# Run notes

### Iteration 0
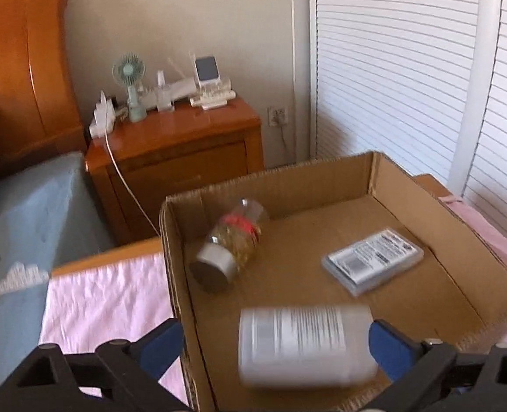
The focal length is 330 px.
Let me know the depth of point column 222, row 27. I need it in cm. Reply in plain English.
The distance between the camera and point column 222, row 27 comes out to 102.8 centimetres.

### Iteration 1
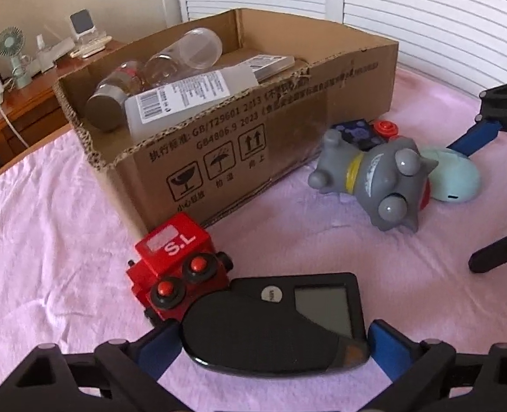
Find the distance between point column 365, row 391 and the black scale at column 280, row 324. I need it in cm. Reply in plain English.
The distance separating point column 365, row 391 and the black scale at column 280, row 324 is roughly 5.4 centimetres.
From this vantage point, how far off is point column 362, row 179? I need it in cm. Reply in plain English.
Point column 362, row 179 appears at a camera distance of 17.8 centimetres.
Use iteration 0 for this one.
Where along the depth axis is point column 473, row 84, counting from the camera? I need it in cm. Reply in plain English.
The camera sees point column 473, row 84 at a depth of 47.9 centimetres.
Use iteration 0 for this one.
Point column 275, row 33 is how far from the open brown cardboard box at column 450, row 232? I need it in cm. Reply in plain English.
Measured point to point, the open brown cardboard box at column 450, row 232 and point column 275, row 33 are 107.4 centimetres apart.
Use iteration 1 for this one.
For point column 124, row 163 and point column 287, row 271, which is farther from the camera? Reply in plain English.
Of the pair point column 124, row 163 and point column 287, row 271, the one farther out is point column 287, row 271.
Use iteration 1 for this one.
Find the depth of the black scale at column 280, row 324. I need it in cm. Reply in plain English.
The black scale at column 280, row 324 appears at a camera distance of 13.1 centimetres.
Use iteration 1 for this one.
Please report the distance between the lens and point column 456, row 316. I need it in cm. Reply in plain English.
From the look of it, point column 456, row 316 is 14.7 centimetres from the camera.
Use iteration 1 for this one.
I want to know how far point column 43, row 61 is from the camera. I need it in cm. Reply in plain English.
Point column 43, row 61 lies at roughly 78.6 centimetres from the camera.
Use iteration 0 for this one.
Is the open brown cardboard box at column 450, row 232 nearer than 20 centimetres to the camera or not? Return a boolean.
false
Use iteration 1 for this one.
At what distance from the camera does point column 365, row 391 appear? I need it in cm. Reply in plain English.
Point column 365, row 391 is at a depth of 12.9 centimetres.
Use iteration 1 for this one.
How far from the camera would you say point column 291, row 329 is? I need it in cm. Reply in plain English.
Along the camera's viewing axis, point column 291, row 329 is 12.9 centimetres out.
